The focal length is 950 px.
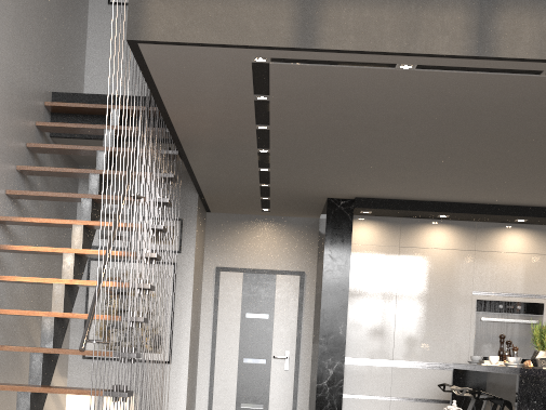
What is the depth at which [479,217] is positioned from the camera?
921 cm

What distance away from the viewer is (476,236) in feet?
30.9

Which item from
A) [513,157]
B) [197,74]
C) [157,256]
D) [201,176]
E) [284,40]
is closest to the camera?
[284,40]

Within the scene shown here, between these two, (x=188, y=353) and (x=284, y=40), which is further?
(x=188, y=353)

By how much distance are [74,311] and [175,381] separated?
1.21m

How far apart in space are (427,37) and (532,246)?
200 inches

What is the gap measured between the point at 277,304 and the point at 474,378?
8.97ft

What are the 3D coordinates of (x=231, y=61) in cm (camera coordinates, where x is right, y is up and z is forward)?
(-21, 73, 505)

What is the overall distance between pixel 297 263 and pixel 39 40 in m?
3.94

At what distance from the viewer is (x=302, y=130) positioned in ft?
21.2

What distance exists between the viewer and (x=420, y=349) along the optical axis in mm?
9242

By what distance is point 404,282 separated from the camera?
934 centimetres

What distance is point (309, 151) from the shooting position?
7137mm

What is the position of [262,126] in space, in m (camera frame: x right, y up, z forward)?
(-0.07, 0.51, 6.42)

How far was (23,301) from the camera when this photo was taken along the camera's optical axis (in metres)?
7.38

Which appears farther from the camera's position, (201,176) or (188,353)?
(188,353)

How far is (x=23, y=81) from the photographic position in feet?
23.9

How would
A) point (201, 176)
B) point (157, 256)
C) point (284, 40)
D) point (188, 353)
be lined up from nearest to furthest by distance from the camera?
point (284, 40), point (157, 256), point (201, 176), point (188, 353)

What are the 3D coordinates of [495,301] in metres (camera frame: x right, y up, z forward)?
(2.18, -0.95, 9.31)

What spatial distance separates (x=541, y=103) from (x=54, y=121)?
168 inches

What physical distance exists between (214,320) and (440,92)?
547 centimetres

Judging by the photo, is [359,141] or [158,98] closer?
[158,98]

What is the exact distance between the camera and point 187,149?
7288mm
